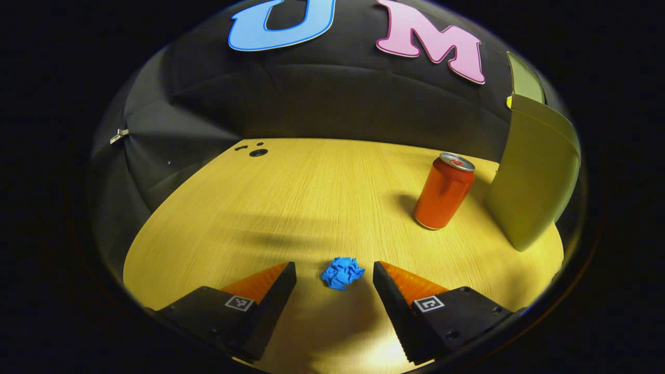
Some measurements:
Point <298, 156> lies at roughly 40.2 centimeters from the camera.
The small blue crumpled paper located at <343, 272> lies at roughly 14.0 centimeters from the camera.
The orange pop can located at <443, 192> lies at roughly 17.8 centimeters from the camera.
The wooden desktop located at <291, 202> lies at roughly 25.8 centimeters from the camera.
